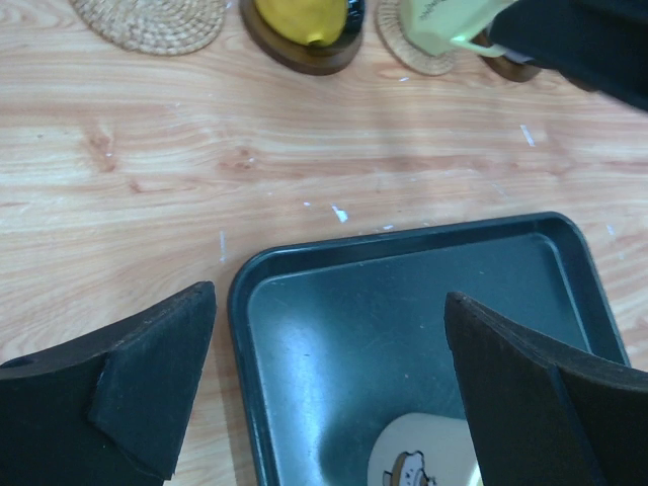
Query: How far should you strafe to line up with the cream cup near (x=425, y=457)?
Result: 5.4cm to the right
